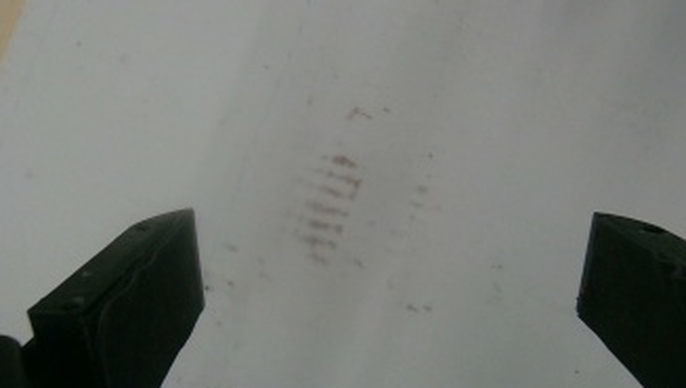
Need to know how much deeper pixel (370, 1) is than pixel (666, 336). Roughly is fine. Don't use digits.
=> Twenty-four centimetres.
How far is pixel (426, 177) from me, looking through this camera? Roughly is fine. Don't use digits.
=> Thirty centimetres.
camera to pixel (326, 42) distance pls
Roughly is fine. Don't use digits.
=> Thirty-one centimetres.
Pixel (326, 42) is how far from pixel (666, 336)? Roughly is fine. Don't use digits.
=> Twenty-eight centimetres.
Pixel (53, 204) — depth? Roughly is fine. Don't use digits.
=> Thirty-two centimetres.
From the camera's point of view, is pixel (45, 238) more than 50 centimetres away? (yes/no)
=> No.
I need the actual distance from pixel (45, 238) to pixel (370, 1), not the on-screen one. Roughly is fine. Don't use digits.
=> Twenty-eight centimetres.
